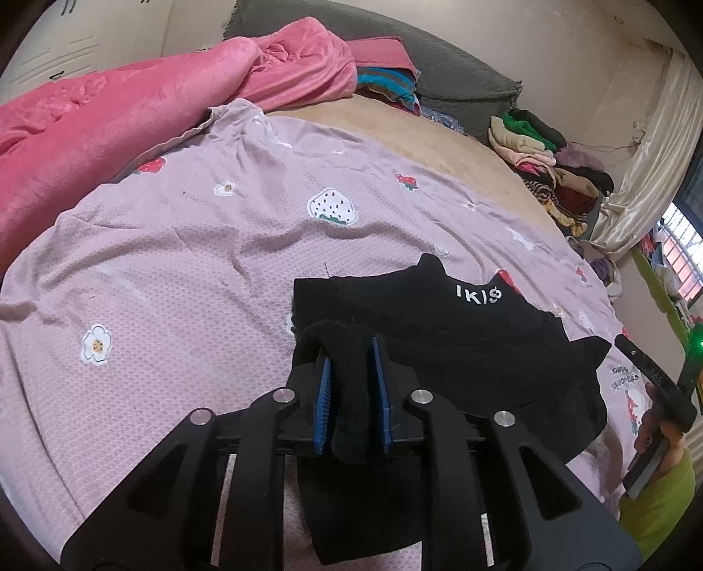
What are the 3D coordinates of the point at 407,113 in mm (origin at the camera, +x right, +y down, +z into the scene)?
(310, -919, 1268)

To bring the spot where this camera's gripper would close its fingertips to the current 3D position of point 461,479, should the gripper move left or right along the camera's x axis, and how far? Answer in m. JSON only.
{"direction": "right", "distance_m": 0.025}

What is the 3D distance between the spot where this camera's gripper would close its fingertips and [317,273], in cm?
13.1

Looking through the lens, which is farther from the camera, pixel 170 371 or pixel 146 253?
pixel 146 253

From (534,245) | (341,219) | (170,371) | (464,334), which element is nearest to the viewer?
(170,371)

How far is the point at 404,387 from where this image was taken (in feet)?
0.27

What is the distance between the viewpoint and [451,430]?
0.06 m

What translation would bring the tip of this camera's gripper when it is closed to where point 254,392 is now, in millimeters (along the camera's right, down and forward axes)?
(-66, 43, 36)

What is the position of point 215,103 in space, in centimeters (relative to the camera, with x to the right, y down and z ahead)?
(-26.6, -34.6, 40.0)

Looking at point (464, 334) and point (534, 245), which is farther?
point (534, 245)

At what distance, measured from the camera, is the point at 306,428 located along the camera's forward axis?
0.07 meters

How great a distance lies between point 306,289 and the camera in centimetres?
21.3

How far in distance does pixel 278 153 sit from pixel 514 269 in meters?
0.43

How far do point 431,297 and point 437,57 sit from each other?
1.95 metres

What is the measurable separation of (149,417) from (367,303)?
0.20m

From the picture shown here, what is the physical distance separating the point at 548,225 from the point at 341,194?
922 mm

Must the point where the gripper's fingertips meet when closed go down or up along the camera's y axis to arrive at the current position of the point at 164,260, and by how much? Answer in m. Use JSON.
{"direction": "up", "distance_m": 0.052}

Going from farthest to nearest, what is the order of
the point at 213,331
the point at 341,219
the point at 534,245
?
1. the point at 534,245
2. the point at 341,219
3. the point at 213,331

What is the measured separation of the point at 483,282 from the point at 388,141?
22.22 inches

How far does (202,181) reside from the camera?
30.8 cm

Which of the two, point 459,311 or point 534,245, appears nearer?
point 459,311

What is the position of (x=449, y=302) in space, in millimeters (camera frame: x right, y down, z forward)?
(105, 24, 274)

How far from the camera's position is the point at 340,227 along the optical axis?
0.29 meters

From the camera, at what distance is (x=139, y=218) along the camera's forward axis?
0.721 feet

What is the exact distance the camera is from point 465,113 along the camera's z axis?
1544 millimetres

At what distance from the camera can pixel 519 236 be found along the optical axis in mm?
542

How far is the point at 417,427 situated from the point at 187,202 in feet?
1.06
